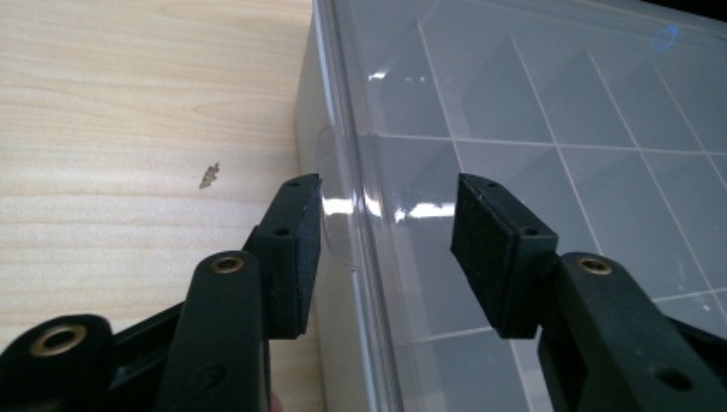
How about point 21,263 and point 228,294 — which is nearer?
point 228,294

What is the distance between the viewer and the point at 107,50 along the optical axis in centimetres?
19.0

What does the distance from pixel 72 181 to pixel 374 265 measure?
144 mm

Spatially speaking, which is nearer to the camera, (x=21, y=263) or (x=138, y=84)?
(x=21, y=263)

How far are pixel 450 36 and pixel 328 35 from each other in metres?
0.09

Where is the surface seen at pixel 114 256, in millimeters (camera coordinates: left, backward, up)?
(103, -153, -21)

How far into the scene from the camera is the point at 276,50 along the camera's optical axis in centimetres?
22.6

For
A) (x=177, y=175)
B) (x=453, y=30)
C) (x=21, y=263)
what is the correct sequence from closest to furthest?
(x=21, y=263), (x=177, y=175), (x=453, y=30)

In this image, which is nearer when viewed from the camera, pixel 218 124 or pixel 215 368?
pixel 215 368

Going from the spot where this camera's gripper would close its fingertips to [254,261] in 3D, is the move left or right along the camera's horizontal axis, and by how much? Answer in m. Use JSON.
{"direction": "left", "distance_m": 0.031}

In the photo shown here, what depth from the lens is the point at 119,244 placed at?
156 millimetres

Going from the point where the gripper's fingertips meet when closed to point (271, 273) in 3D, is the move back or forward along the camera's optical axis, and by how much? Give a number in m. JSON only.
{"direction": "back", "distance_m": 0.034}

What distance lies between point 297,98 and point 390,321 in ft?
0.47

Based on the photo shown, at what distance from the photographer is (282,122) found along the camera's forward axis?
0.677ft

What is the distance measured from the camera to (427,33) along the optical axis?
0.20 meters

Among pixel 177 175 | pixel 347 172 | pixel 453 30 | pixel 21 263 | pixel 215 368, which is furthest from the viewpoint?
pixel 453 30

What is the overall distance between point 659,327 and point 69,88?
0.23 metres

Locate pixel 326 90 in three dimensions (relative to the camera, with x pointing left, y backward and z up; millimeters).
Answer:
(12, -123, 38)

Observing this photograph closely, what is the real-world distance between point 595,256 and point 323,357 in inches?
4.45

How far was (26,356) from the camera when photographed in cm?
5.4

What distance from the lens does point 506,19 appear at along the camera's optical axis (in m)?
0.21

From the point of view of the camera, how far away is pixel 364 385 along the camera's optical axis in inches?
3.62

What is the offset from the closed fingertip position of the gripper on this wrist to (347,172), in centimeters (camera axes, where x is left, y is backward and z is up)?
(1.4, 1.1, 1.1)

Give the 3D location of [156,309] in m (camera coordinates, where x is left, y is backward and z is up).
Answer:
(0.084, -0.151, -0.042)

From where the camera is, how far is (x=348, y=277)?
9.9 centimetres

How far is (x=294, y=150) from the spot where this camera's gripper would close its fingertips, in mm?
107
